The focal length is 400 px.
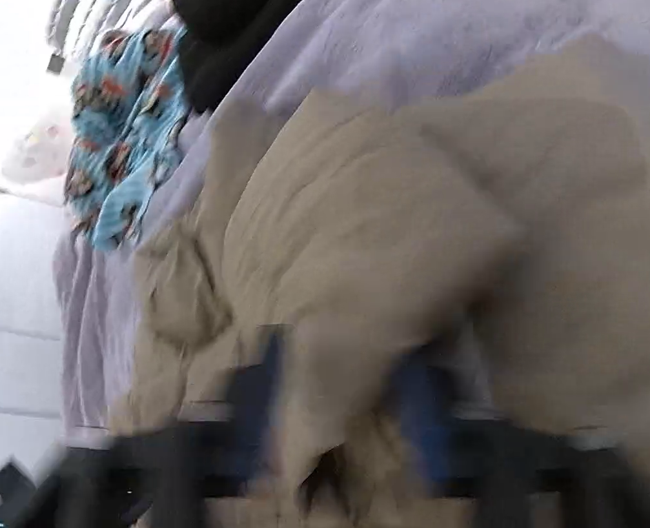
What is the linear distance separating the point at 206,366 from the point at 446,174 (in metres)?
0.229

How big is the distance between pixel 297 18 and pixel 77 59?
143.5 centimetres

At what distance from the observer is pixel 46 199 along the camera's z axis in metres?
1.680

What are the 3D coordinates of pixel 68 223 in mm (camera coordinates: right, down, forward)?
(-717, -100, 943)

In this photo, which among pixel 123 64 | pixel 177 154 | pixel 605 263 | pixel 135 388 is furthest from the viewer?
pixel 123 64

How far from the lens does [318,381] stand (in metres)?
0.104

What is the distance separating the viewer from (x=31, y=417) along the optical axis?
1.254 metres

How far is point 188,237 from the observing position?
0.907 ft

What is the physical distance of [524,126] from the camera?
0.408 feet

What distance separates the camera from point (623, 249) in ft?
0.309

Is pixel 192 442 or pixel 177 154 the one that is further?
pixel 177 154

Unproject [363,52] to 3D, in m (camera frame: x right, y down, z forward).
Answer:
(0.025, -0.142, 0.241)

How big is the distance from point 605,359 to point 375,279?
0.240ft

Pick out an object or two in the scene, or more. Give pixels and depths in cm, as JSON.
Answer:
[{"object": "jacket", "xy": [414, 248], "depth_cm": 9.8}]

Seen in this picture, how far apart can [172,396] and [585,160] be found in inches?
13.08

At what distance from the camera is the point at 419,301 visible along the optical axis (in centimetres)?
9.5

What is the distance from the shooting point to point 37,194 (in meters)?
1.633

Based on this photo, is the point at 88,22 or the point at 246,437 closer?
the point at 246,437
